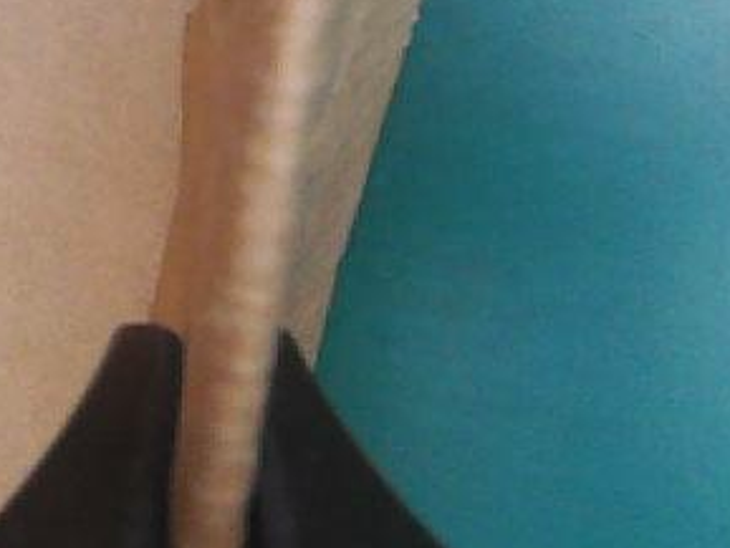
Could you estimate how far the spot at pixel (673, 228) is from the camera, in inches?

6.7 inches

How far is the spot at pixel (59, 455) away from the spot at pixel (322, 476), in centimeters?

1.9 centimeters

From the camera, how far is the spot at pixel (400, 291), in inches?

7.0 inches

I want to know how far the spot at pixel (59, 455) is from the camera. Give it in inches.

3.6 inches

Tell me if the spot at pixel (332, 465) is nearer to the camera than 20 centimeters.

yes

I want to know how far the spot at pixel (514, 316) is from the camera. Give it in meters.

0.178 meters

